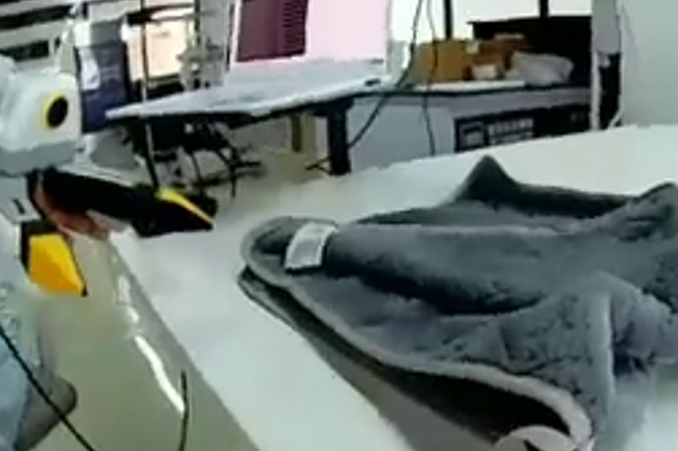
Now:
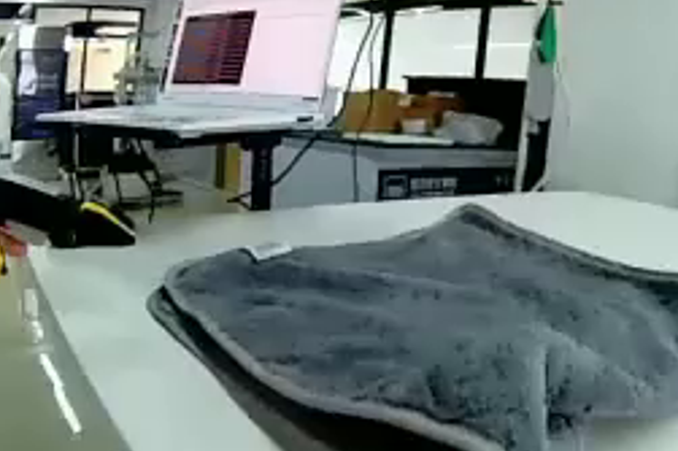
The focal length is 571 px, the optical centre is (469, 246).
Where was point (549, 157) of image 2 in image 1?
[623, 90]
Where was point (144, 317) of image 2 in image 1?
[234, 292]
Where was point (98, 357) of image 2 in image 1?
[194, 334]
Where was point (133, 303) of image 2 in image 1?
[222, 280]
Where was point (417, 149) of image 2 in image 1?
[490, 95]
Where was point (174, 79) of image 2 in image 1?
[237, 58]
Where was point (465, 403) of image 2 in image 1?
[536, 355]
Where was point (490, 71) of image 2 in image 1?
[554, 8]
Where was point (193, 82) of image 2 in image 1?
[257, 58]
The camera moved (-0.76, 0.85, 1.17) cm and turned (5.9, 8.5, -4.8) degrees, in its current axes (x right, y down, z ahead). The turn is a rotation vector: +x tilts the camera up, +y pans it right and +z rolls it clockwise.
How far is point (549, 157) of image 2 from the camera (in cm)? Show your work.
In image 1: (623, 90)
Lens distortion: too large to triangulate
Estimated depth ~ 305.9 cm
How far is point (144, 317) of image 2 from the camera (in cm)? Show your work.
In image 1: (234, 292)
Lens distortion: too large to triangulate
Estimated depth ~ 34.4 cm
